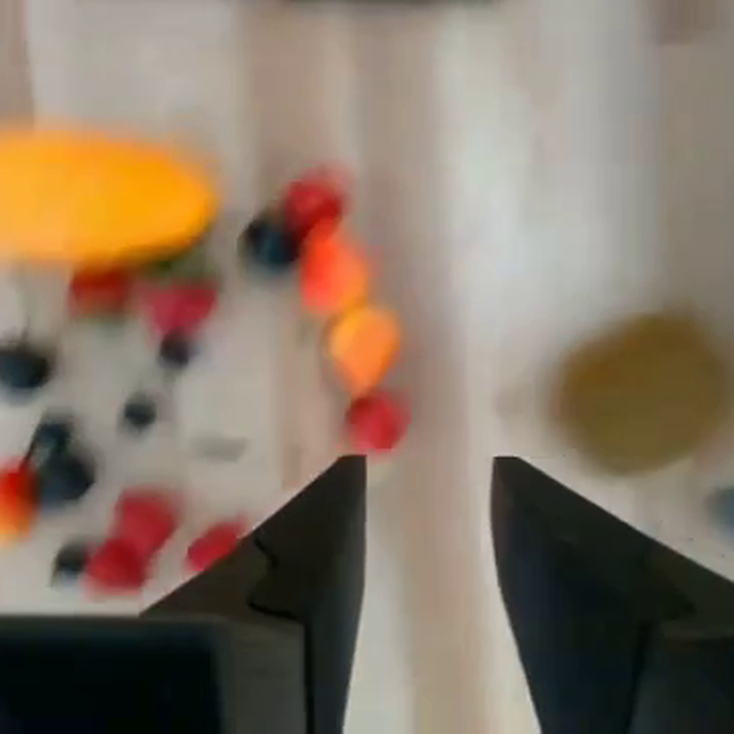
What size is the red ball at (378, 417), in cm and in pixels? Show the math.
Physical span ≈ 2.4 cm
Edges: (378, 392), (378, 451)
Span in pixels = 451 - 392 = 59 px
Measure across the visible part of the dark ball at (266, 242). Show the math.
Physical span ≈ 2.3 cm
Edges: (248, 224), (290, 266)
Span in pixels = √((290 - 248)² + (266 - 224)²) = 59 px
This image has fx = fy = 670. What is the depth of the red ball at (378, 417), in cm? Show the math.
Depth = focal length × physical span / span in pixels = 670 × 2.4 / 59 = 27.3 cm
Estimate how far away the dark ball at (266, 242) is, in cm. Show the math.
Depth = focal length × physical span / span in pixels = 670 × 2.3 / 59 = 26.1 cm
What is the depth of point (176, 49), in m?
0.277
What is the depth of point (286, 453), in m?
0.293
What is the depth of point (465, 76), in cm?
28.3
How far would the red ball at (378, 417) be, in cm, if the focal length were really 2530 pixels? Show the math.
Depth = focal length × physical span / span in pixels = 2530 × 2.4 / 59 = 102.9 cm
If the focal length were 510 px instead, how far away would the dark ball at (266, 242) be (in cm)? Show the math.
Depth = focal length × physical span / span in pixels = 510 × 2.3 / 59 = 19.9 cm
